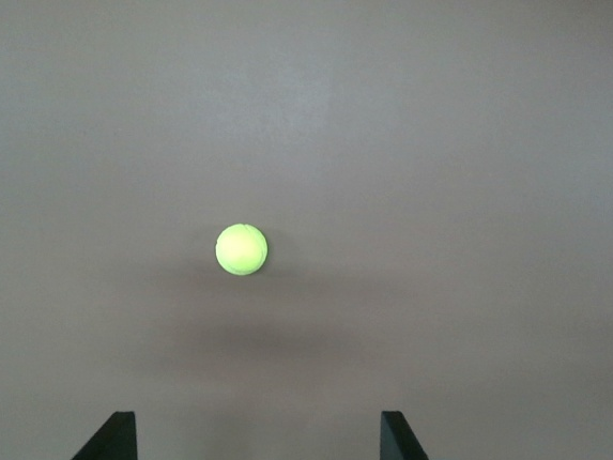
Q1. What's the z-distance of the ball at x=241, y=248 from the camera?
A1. It's about 519 mm away.

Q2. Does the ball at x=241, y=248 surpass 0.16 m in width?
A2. no

